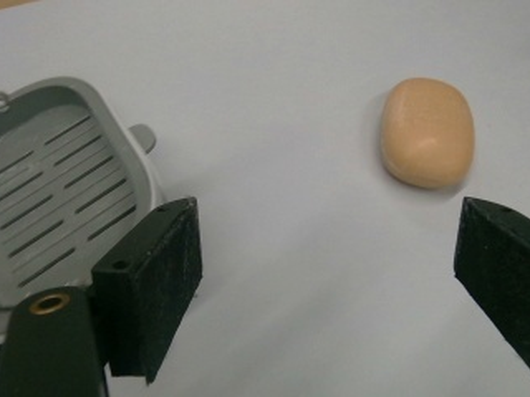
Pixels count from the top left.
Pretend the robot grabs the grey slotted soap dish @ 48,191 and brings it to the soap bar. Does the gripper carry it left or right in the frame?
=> Right.
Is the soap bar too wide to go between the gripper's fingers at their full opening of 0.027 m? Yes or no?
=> Yes.
